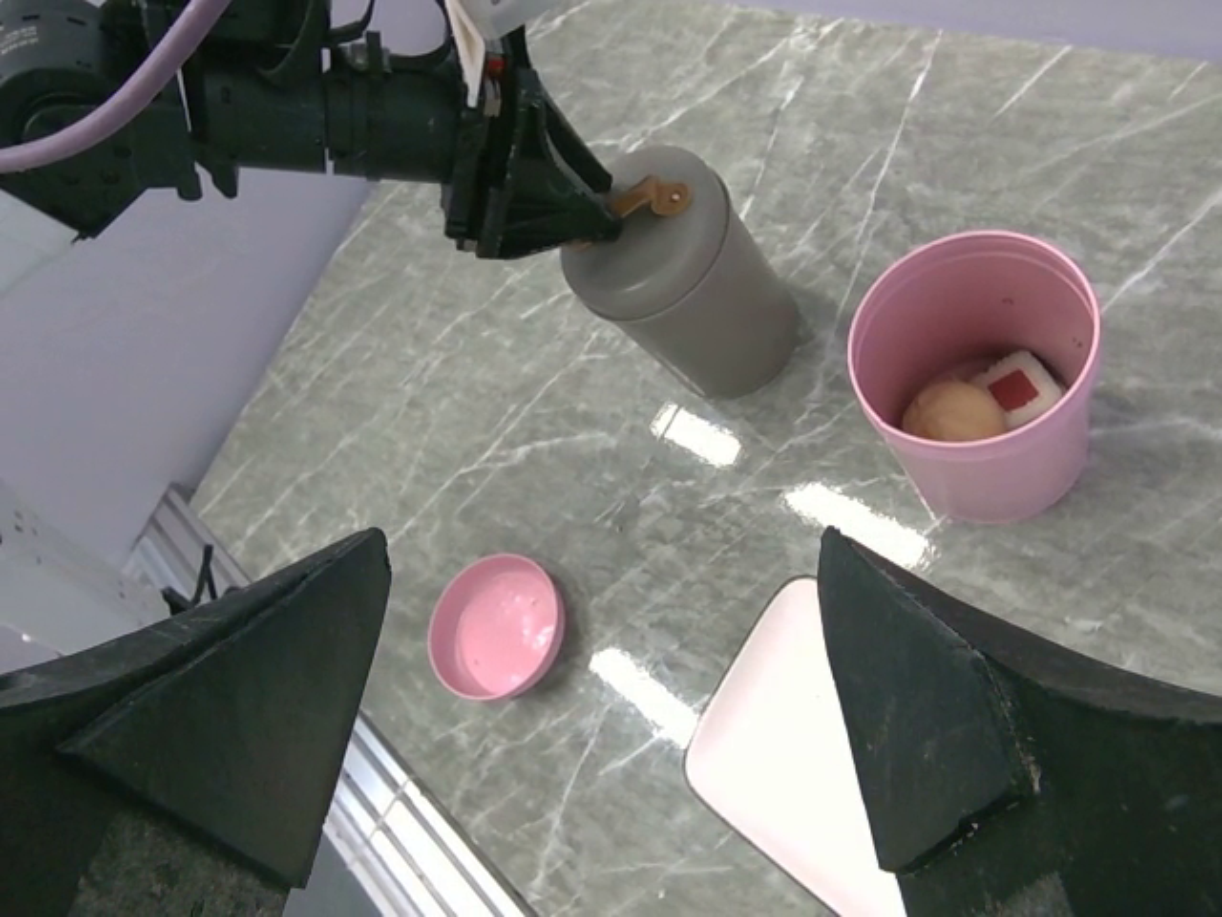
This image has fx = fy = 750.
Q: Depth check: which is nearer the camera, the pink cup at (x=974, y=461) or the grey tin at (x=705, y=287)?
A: the pink cup
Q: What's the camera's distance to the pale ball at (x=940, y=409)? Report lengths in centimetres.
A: 43.0 cm
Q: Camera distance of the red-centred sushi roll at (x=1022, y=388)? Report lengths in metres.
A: 0.434 m
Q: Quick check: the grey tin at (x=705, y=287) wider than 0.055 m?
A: yes
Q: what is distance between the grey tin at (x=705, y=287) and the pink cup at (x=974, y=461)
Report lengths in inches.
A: 6.9 in
